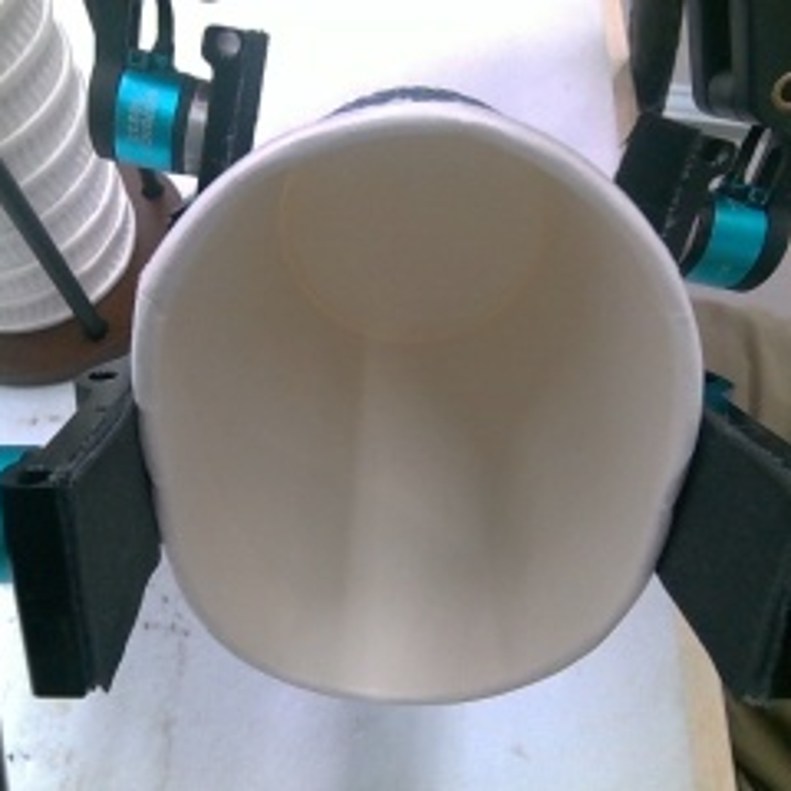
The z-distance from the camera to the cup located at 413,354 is 142 millimeters.
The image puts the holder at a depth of 242 millimeters.
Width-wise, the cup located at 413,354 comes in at 63 millimeters.
